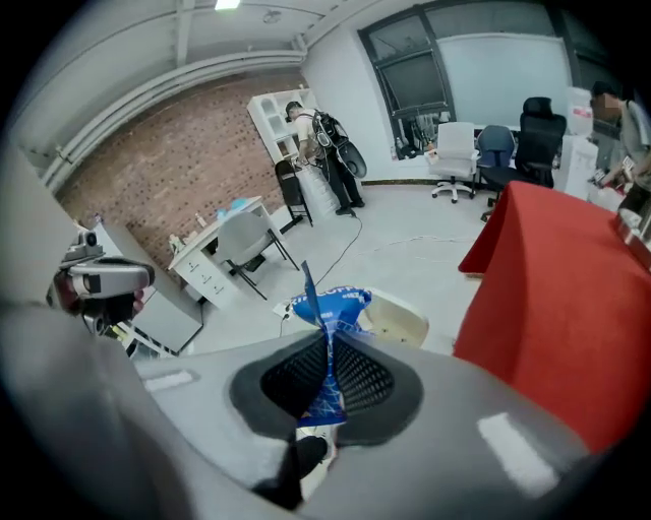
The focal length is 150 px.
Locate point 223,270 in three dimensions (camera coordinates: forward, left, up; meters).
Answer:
(1.681, 1.321, -0.213)

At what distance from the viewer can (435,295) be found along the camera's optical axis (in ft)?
2.700

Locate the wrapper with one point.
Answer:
[331, 305]

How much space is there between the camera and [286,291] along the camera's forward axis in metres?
1.347

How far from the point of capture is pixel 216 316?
1.433 metres

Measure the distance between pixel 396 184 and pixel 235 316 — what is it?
2868 millimetres

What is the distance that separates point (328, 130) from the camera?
1.341m

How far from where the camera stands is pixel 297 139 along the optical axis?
79.97 inches

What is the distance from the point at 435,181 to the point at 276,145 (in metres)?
2.266

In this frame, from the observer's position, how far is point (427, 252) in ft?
3.561

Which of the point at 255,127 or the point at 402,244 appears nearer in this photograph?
the point at 402,244

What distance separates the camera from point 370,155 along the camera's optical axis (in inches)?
87.38

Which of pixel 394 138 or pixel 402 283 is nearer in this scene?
pixel 402 283

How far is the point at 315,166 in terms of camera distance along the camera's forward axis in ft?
5.691

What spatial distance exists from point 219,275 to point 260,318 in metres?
0.703

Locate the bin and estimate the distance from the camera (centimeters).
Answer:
[402, 323], 32.0 centimeters

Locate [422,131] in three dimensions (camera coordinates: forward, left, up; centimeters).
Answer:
(167.9, -136.5, 179.3)

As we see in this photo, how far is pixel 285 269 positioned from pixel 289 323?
2.197 feet
